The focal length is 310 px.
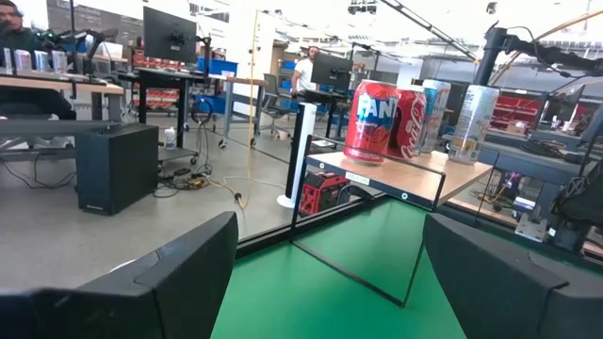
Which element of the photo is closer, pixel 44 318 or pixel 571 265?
pixel 44 318

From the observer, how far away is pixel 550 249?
606 millimetres

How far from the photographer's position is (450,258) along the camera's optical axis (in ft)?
0.29

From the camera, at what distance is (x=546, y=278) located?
0.06 metres

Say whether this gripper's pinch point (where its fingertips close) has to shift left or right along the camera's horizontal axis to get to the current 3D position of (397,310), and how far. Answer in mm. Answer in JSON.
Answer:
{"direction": "right", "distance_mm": 108}

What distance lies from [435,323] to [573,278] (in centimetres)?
36.4

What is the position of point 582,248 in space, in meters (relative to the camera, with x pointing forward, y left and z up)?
(0.589, -0.543, -0.148)

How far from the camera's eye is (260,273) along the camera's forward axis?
415 mm

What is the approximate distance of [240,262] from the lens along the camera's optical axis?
0.43 meters

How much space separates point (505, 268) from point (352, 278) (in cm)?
38.9

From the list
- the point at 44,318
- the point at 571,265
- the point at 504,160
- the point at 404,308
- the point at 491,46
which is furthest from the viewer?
the point at 504,160

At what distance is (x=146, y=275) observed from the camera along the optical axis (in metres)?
0.06

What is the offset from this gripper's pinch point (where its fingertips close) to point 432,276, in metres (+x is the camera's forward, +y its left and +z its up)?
(0.353, -0.186, -0.140)

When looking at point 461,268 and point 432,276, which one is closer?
point 461,268

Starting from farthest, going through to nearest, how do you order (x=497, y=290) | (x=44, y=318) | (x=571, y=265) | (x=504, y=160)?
(x=504, y=160), (x=571, y=265), (x=497, y=290), (x=44, y=318)

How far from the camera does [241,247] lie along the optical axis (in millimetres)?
431

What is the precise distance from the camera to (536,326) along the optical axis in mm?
62

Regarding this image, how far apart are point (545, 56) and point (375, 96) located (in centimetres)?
60.4

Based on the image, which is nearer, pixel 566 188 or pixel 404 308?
pixel 404 308

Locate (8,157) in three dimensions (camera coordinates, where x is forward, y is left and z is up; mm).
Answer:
(2253, 2203, 108)

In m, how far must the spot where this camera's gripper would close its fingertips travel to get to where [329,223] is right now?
0.49

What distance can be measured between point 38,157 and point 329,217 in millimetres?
2776

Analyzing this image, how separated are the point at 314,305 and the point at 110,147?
1623mm

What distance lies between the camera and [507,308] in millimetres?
69

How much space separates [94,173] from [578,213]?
6.425 ft

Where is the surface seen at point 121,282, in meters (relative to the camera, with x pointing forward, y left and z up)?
(0.059, 0.036, -0.021)

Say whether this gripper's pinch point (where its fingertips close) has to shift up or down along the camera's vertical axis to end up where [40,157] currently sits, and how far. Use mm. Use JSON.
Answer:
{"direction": "up", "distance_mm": 133}
